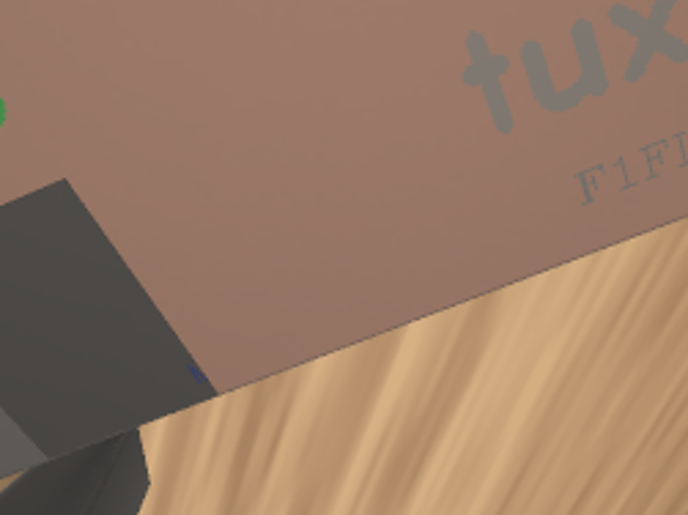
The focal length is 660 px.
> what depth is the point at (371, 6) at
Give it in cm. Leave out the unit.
3.8
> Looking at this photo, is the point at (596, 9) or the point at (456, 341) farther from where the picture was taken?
point at (456, 341)
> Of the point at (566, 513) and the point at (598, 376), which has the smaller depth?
point at (598, 376)
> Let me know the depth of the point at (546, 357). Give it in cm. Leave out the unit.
13.0
